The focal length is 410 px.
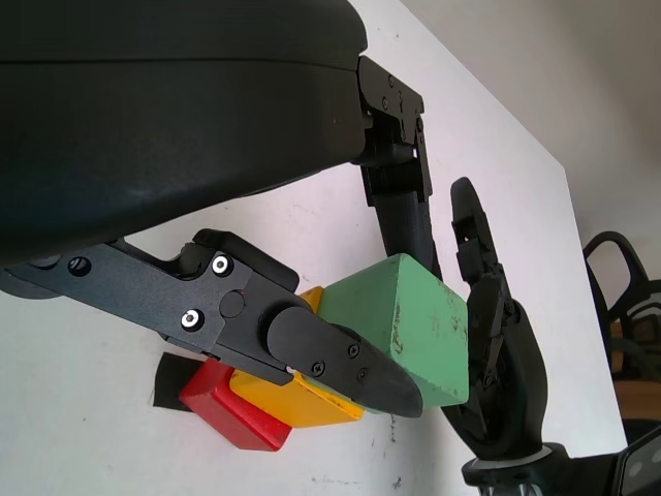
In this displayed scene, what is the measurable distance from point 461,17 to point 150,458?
541 mm

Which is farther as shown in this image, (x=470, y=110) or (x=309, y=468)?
(x=470, y=110)

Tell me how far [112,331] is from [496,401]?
0.859ft

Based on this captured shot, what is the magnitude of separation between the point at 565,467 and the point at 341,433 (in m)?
0.157

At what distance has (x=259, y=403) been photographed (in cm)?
18.6

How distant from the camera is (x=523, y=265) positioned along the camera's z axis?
0.528 metres

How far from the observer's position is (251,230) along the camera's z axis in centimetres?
26.7

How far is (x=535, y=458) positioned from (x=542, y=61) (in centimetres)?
49.5

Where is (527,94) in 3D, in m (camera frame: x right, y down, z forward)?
(0.292, -0.221, 0.595)

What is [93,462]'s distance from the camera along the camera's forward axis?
186 mm

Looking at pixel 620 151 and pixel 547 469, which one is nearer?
pixel 547 469

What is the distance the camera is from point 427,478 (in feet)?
1.154

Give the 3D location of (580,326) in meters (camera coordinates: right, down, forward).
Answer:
(0.396, 0.129, 0.634)

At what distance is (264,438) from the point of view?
191 mm

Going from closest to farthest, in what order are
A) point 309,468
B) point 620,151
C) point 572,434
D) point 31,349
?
point 31,349, point 309,468, point 572,434, point 620,151

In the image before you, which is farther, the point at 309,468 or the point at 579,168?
the point at 579,168

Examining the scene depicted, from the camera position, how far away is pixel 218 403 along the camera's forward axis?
187mm

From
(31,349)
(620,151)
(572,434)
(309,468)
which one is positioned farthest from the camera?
(620,151)

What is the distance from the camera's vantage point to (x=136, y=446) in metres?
0.200

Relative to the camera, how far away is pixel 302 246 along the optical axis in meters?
0.291

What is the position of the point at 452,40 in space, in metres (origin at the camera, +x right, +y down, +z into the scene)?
(0.158, -0.261, 0.517)

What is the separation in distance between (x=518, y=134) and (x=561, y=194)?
16.3cm

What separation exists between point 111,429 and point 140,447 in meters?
0.018
